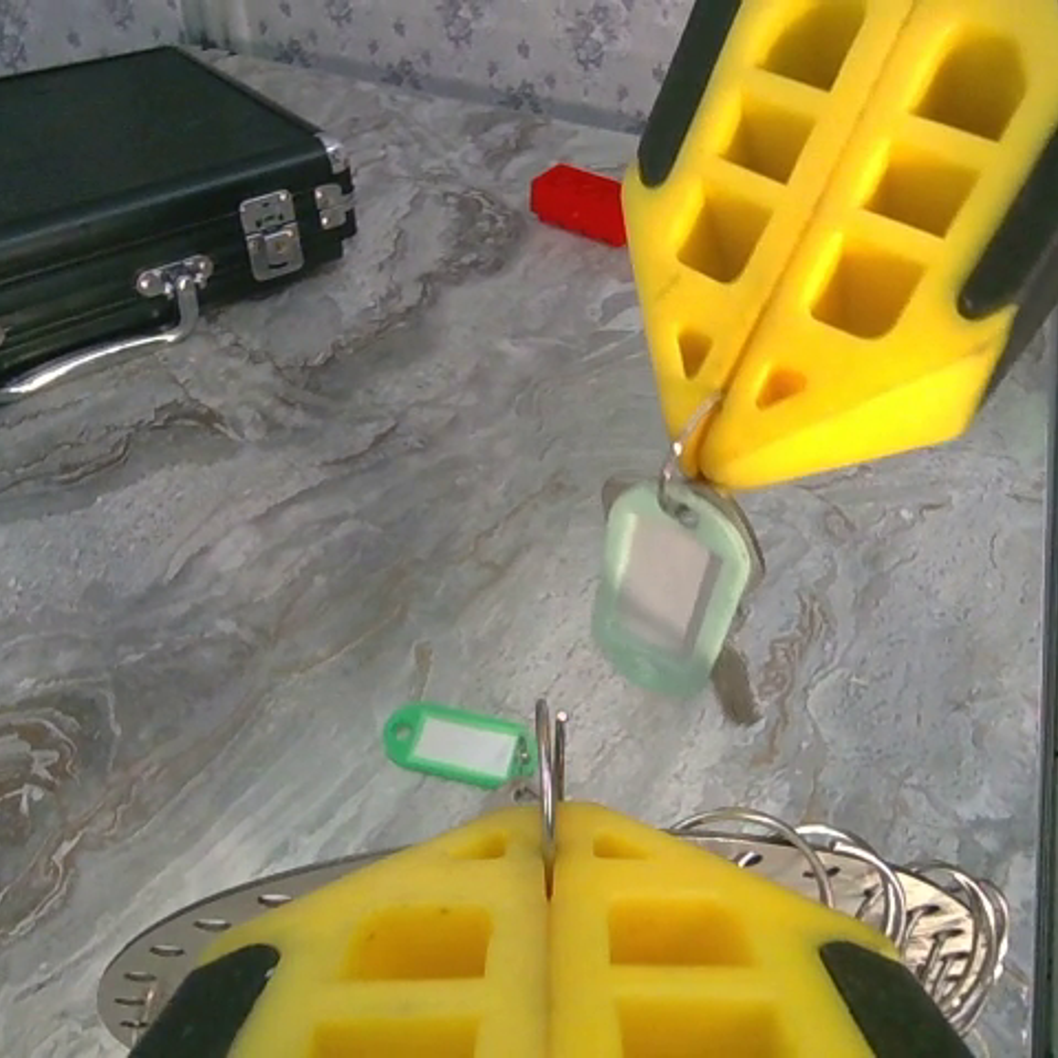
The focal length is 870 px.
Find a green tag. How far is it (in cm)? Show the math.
Location: (435, 739)
Endpoints: (452, 780), (468, 713)
Apparent span = √((468 − 452)² + (780 − 713)²) = 69 px
Physical span ≈ 2.2 cm
Distance from the camera = focal length × physical span ÷ apparent span = 870 × 2.2 ÷ 69 = 27.7 cm
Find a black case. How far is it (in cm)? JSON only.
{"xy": [27, 230], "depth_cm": 35.8}
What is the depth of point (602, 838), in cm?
8.2
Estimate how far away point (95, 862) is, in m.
0.24
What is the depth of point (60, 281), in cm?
37.0
